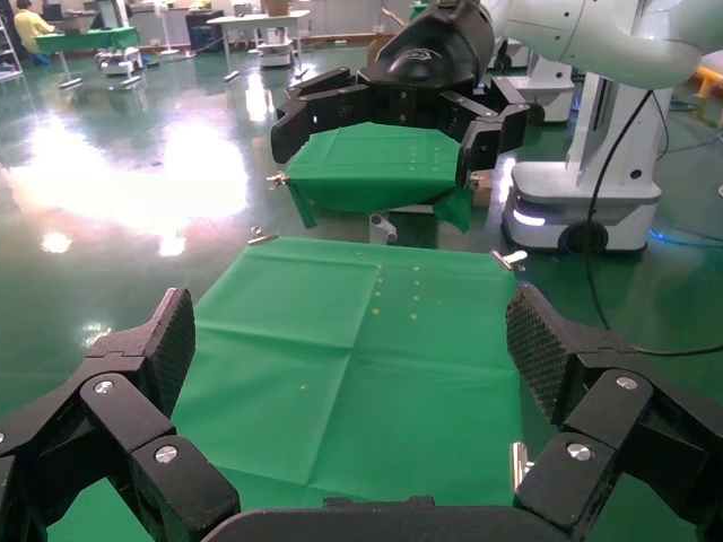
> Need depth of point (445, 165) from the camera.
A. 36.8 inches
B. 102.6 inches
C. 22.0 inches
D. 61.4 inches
D.
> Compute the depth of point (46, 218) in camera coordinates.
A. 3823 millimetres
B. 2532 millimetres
B.
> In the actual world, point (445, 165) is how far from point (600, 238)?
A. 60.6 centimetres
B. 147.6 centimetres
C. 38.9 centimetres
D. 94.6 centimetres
D.
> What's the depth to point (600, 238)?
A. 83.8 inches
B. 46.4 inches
A.
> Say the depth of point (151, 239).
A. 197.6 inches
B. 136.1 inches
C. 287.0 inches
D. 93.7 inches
D.
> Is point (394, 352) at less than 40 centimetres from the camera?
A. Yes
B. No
B.
